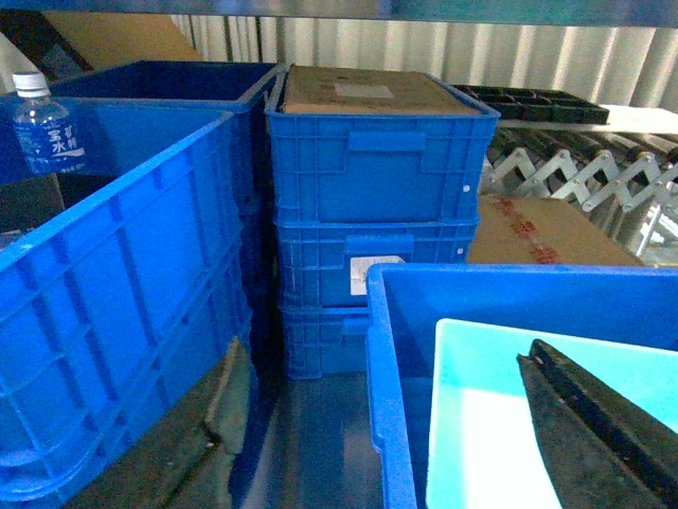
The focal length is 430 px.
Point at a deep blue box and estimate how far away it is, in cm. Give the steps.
Pixel: (344, 169)
Edges: (273, 146), (483, 157)
Apparent size = √((483 − 273)² + (157 − 146)²) = 210 px
Real size ≈ 30.1 cm
Distance = focal length × real size ÷ apparent size = 430 × 30.1 ÷ 210 = 61.6 cm
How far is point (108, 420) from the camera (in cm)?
32.5
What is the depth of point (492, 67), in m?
1.66
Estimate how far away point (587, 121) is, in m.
1.20
